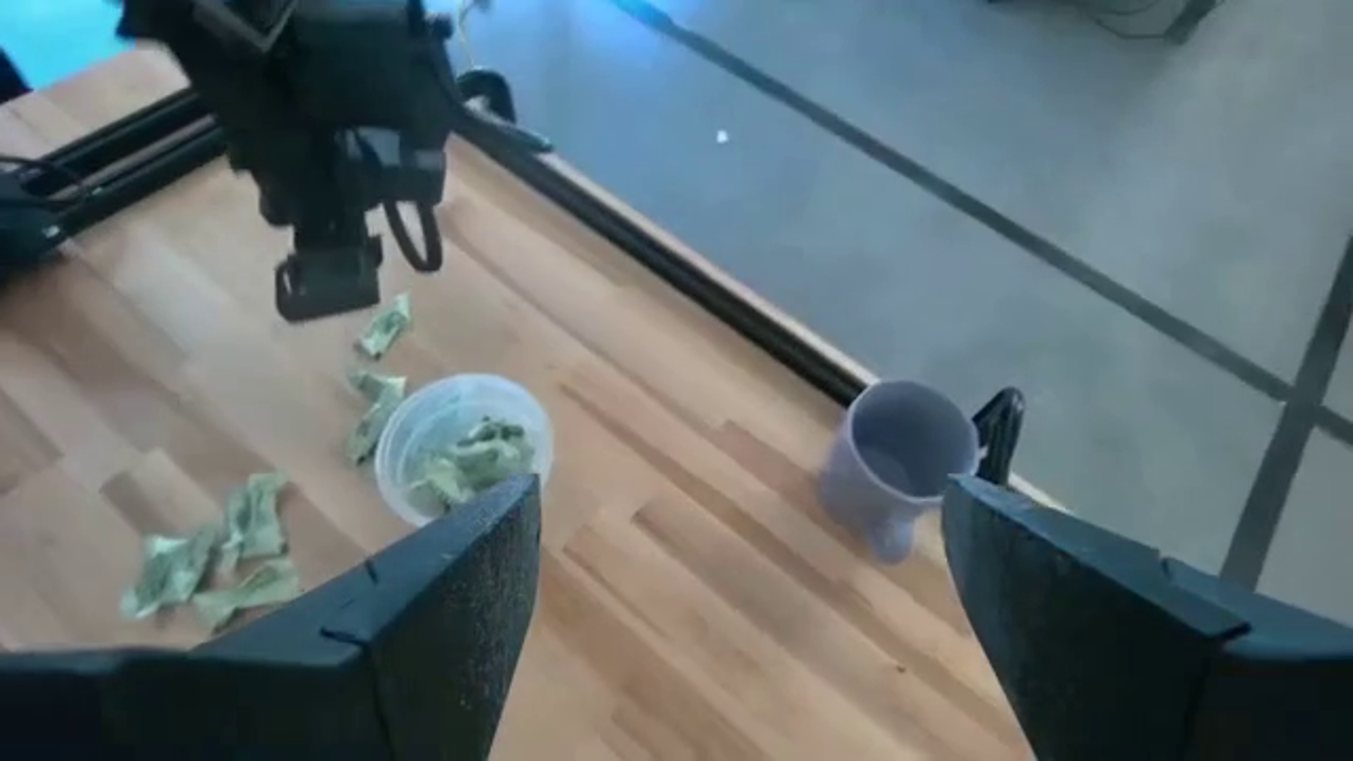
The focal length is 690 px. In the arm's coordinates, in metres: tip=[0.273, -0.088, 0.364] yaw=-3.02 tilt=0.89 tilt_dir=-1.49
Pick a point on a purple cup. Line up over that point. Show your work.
Purple cup: pixel (903, 444)
Going straight down, the gripper lands at: (673, 710)
Gap right in the picture: about 0.160 m
Gap up in the picture: about 0.171 m
Picture right, in the arm's axes = (cos(yaw), sin(yaw)) = (cos(-3.02), sin(-3.02)) = (-0.993, -0.121)
Picture up, in the arm's axes = (-sin(yaw), cos(yaw)) = (0.121, -0.993)
Move = gap right * picture right + gap up * picture up = 0.160 * (-0.993, -0.121) + 0.171 * (0.121, -0.993) = (-0.138, -0.189) m
Goal = tip + move = (0.273, -0.088) + (-0.138, -0.189) = (0.135, -0.277) m
Length of the move = sqrt((-0.138)^2 + (-0.189)^2) = 0.234 m
Lined up before the move (within 0.02 m)? 0.234 >= 0.02, so no
